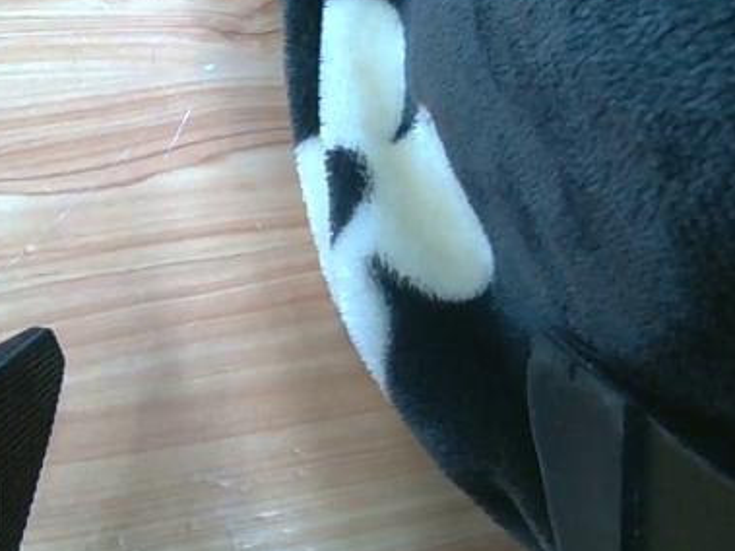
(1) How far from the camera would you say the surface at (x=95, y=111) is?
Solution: About 22.2 centimeters from the camera.
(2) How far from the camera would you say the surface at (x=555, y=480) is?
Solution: About 13.4 centimeters from the camera.
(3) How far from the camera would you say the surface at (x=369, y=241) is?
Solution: About 17.3 centimeters from the camera.
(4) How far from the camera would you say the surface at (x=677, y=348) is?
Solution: About 10.1 centimeters from the camera.
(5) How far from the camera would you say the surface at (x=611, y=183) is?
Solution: About 10.1 centimeters from the camera.
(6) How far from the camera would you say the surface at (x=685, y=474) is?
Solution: About 9.0 centimeters from the camera.
